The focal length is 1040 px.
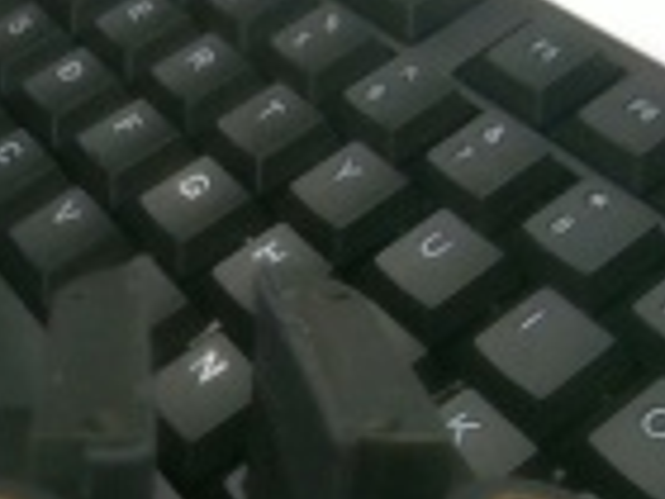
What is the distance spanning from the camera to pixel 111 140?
17.0cm

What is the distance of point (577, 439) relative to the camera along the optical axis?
0.450 ft

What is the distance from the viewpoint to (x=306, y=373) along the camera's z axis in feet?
0.276

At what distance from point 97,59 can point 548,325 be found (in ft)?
0.314

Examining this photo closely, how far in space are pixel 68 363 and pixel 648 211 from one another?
101 millimetres

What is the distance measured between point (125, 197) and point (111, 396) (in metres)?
0.094

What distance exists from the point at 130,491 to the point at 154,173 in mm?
104

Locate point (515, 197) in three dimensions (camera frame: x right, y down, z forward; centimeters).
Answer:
(2.6, -0.8, 16.2)

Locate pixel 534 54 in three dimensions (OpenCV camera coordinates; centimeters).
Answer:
(3.1, -3.1, 17.7)

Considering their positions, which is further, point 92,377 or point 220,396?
point 220,396

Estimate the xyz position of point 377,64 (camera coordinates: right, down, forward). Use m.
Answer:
(0.007, -0.032, 0.183)

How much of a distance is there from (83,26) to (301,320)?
4.79 inches

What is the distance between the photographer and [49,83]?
0.179 m

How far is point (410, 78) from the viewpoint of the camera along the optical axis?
175 mm

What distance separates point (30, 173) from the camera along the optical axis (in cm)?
16.7

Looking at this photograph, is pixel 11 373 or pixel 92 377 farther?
pixel 11 373

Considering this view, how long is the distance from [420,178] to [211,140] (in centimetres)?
3.5

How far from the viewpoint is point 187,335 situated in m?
0.148

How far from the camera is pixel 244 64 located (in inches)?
7.06

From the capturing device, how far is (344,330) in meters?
0.091
